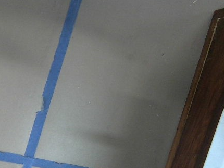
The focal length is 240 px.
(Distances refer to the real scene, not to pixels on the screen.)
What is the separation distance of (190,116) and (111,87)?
0.317 feet

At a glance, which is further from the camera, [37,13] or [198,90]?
[198,90]

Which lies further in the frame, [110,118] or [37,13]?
[110,118]

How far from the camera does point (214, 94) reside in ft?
0.802

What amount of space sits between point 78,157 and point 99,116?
5.2 centimetres

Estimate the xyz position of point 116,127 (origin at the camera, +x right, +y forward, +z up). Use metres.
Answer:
(0.005, 0.273, -0.050)

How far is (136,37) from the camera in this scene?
0.263 meters

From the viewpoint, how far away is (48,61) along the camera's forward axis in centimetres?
24.4

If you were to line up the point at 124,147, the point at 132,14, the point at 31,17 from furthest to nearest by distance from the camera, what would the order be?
the point at 124,147
the point at 132,14
the point at 31,17

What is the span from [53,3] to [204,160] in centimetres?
21.3

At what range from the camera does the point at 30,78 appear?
242 millimetres

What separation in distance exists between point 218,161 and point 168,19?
0.175m

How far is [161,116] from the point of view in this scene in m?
0.285

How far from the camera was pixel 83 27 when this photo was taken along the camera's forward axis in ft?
0.812

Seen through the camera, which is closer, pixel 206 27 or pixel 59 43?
pixel 59 43

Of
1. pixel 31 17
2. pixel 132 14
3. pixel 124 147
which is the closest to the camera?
pixel 31 17

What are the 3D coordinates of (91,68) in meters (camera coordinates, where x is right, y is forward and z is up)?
(-0.022, 0.256, 0.016)

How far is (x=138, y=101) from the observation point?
10.83 inches

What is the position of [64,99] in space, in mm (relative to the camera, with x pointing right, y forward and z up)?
(-50, 253, -16)

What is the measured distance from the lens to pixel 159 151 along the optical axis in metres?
0.292

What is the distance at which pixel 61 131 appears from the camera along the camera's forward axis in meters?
0.258

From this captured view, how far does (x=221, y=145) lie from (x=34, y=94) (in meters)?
0.179
